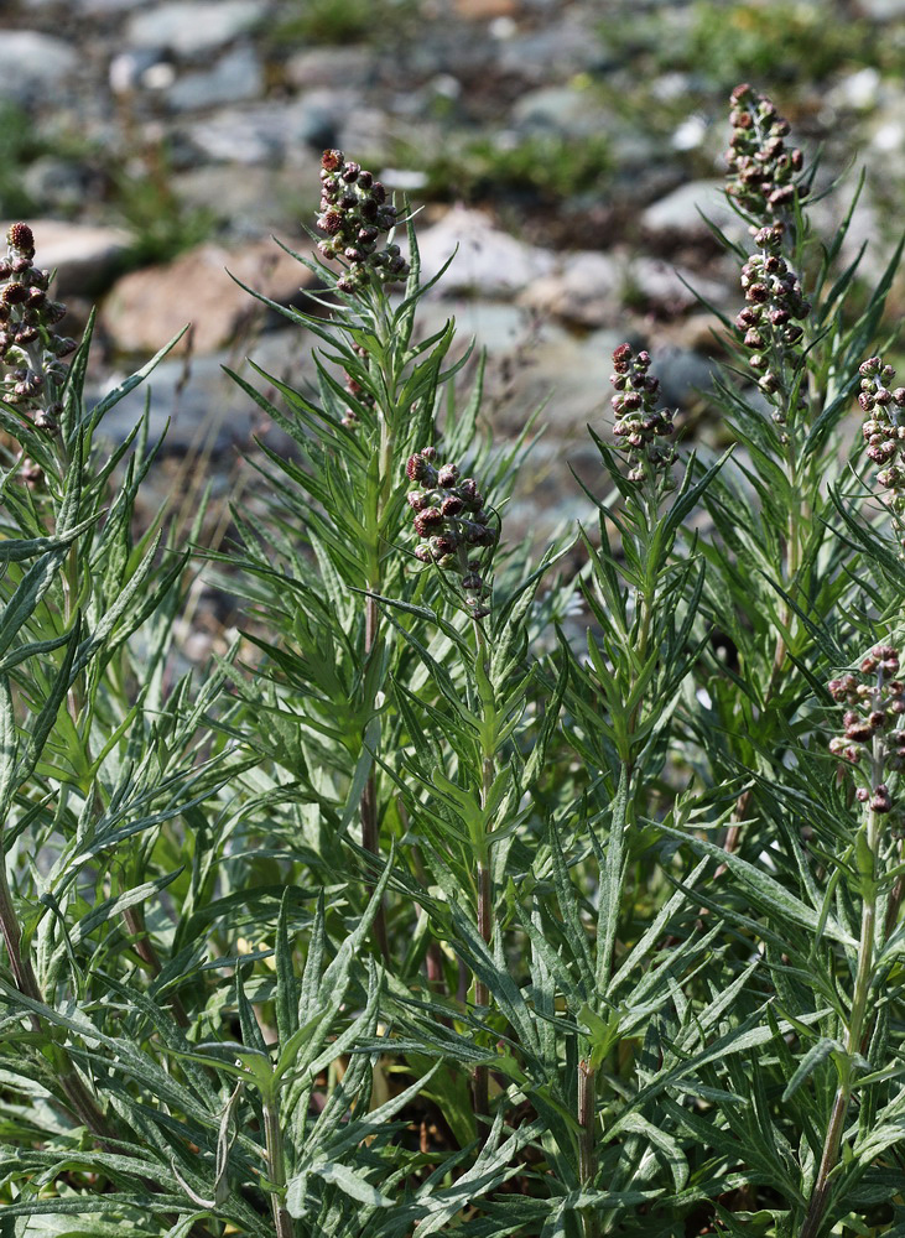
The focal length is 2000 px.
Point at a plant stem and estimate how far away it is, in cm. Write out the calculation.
Location: (482, 896)
Endpoints: (478, 622), (478, 1116)
Span in the image = 1116 − 622 = 494 px
Physical span ≈ 16.9 cm
Depth = focal length × physical span / span in the image = 2000 × 16.9 / 494 = 68.4 cm
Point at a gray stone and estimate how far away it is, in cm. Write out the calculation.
Location: (211, 395)
Endpoints: (102, 432), (312, 365)
Span in the image = √((312 − 102)² + (432 − 365)²) = 220 px
Physical span ≈ 13.5 cm
Depth = focal length × physical span / span in the image = 2000 × 13.5 / 220 = 122.7 cm
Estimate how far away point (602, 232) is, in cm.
151.4
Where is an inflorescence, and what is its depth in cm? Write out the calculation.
Location: (773, 316)
Endpoints: (765, 227), (780, 422)
Span in the image = √((780 − 765)² + (422 − 227)²) = 196 px
Physical span ≈ 6.7 cm
Depth = focal length × physical span / span in the image = 2000 × 6.7 / 196 = 68.4 cm
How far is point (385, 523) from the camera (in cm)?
70.2
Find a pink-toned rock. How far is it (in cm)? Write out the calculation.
Location: (198, 295)
Endpoints: (104, 324), (305, 268)
Span in the image = √((305 − 104)² + (324 − 268)²) = 209 px
Physical span ≈ 14.6 cm
Depth = focal length × physical span / span in the image = 2000 × 14.6 / 209 = 139.7 cm
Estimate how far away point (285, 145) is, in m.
1.706
